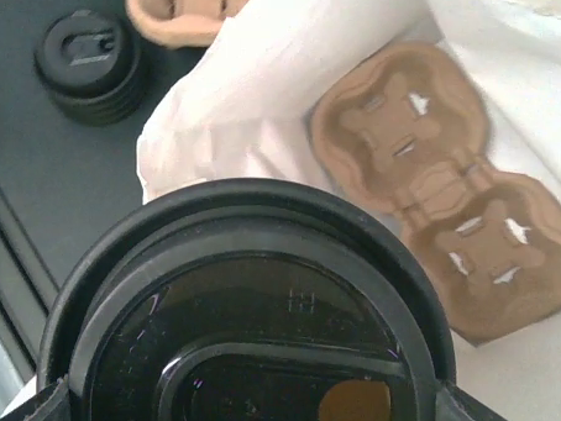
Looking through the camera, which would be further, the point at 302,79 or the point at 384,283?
the point at 302,79

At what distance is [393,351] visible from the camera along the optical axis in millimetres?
90

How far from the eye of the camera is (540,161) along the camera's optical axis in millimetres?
227

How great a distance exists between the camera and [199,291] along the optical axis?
0.290 feet

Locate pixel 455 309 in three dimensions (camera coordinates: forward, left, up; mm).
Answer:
(223, -78, -45)

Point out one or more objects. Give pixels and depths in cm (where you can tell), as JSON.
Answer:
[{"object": "brown cup carrier", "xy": [451, 224]}, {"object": "takeout coffee", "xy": [247, 366], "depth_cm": 8.9}]

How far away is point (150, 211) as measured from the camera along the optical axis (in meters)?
0.097

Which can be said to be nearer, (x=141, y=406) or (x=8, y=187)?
(x=141, y=406)

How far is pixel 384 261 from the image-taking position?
10.2cm

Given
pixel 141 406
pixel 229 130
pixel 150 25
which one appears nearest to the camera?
pixel 141 406

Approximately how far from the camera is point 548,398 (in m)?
0.225

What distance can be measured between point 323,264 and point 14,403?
34.9cm

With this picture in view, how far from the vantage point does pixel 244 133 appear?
0.213 metres

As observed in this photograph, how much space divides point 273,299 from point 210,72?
0.144 m

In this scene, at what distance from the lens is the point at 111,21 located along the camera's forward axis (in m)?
0.381

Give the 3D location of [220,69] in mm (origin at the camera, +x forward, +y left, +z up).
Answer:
(210, 26, 60)

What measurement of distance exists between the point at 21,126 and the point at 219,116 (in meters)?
0.285

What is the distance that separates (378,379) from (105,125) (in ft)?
1.247
